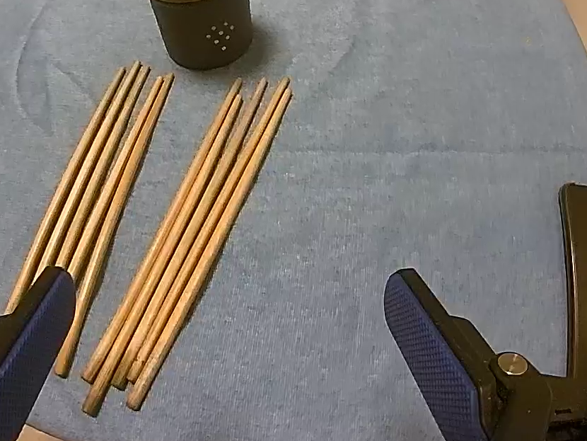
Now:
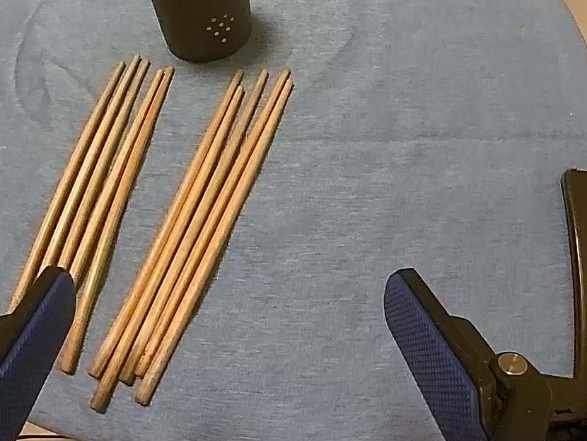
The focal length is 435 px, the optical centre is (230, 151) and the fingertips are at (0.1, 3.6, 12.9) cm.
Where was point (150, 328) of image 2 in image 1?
[143, 335]
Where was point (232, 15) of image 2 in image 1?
[232, 24]
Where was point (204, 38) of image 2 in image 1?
[204, 46]
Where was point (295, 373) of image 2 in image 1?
[289, 383]
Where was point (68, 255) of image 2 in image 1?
[64, 258]
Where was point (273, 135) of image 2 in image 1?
[270, 144]
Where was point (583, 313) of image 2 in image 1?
[578, 327]
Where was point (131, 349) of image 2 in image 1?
[124, 355]
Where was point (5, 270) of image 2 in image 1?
[3, 273]
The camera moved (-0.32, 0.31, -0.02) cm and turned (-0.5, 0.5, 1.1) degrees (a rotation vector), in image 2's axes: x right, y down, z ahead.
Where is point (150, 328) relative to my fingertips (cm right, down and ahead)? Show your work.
Same point in image 1: (143, 335)
Lens distortion: too large to triangulate
Depth ≈ 22.9 cm
Right of the camera ≈ -4.5 cm
Down from the camera ≈ 10.1 cm
Offset = (right, down, depth) - fingertips = (-4.5, 10.1, 22.9) - (0.1, 3.6, 12.9) = (-4.6, 6.5, 10.0) cm
Between the fingers? no
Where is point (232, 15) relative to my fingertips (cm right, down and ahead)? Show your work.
Same point in image 1: (232, 24)
Lens distortion: small
Corrected for the turn = (232, 24) rotated by (0.5, -0.5, -1.1) degrees = (226, 20)
Disparity in x = 226 - 232 = -6 px, too small to triangulate
Depth ≈ 31.2 cm
Right of the camera ≈ 0.1 cm
Down from the camera ≈ -10.0 cm
Offset = (right, down, depth) - fingertips = (0.1, -10.0, 31.2) - (0.1, 3.6, 12.9) = (0.0, -13.6, 18.3) cm
Between the fingers? no
